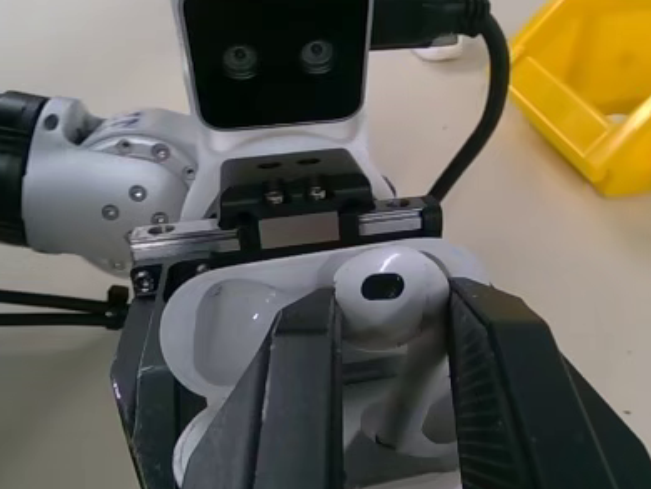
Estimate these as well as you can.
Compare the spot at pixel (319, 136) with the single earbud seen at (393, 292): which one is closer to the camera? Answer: single earbud seen at (393, 292)
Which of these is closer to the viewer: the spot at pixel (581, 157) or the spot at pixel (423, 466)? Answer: spot at pixel (423, 466)
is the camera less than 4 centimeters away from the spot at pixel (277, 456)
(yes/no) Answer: No
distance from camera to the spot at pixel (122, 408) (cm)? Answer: 12.3
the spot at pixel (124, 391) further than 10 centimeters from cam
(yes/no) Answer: Yes
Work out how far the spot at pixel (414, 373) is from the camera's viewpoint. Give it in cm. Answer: 10.1
